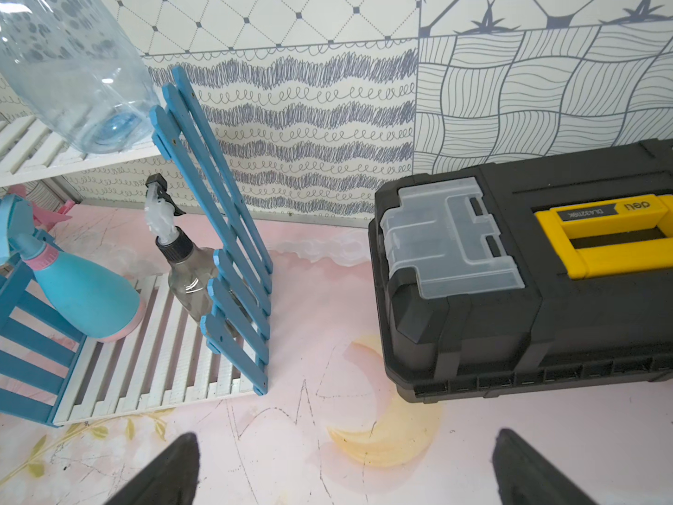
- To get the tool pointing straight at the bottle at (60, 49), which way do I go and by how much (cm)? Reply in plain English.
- To aim the arm at the bottle at (60, 49), jog it 19.0 centimetres to the left and 11.9 centimetres up.
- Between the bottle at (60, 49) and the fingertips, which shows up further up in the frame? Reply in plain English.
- In the frame, the bottle at (60, 49) appears further up.
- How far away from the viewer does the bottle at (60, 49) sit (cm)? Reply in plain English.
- The bottle at (60, 49) sits 20.7 centimetres from the camera.
